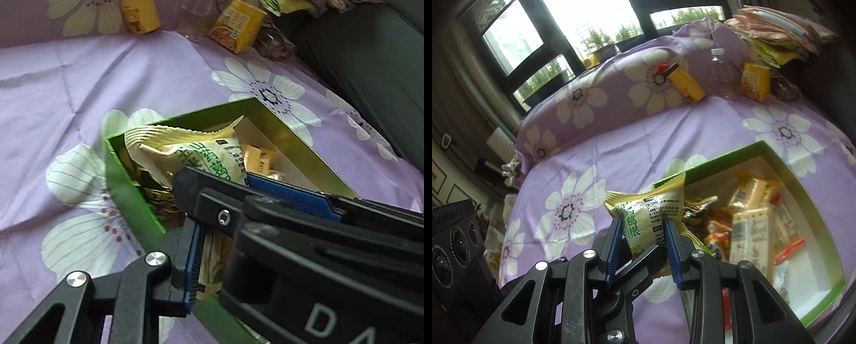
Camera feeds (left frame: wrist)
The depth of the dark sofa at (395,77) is 56.6 cm.
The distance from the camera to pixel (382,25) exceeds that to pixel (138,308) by 52.3 cm.
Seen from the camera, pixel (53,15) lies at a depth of 38.4 cm.
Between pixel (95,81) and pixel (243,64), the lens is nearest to pixel (95,81).
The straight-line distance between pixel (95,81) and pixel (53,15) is 22.6 cm.
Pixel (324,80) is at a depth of 69.6 cm.
